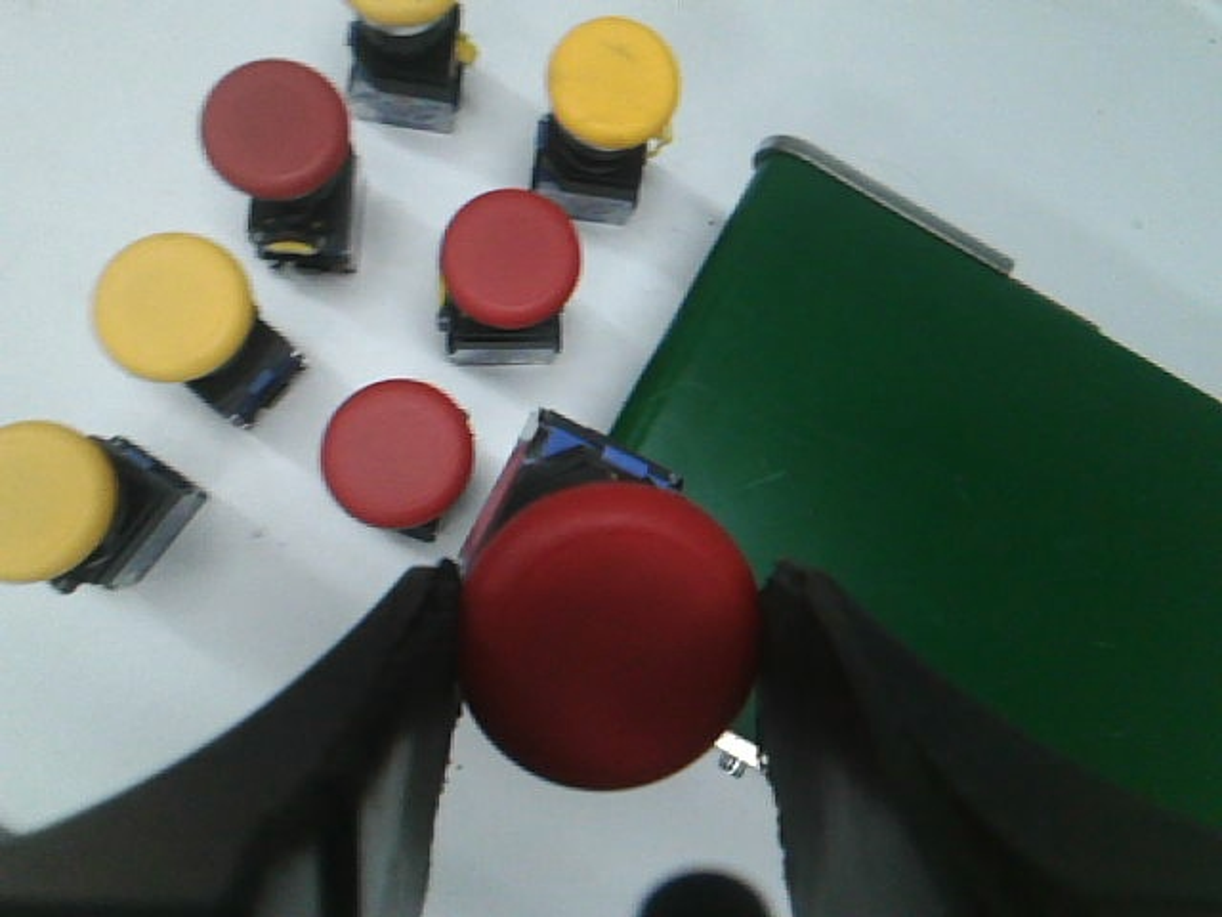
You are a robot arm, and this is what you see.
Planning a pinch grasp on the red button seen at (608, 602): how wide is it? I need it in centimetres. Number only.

3.7

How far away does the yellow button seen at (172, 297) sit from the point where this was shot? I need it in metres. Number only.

0.236

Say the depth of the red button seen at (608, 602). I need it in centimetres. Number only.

11.5

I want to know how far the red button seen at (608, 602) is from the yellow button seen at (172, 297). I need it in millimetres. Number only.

172

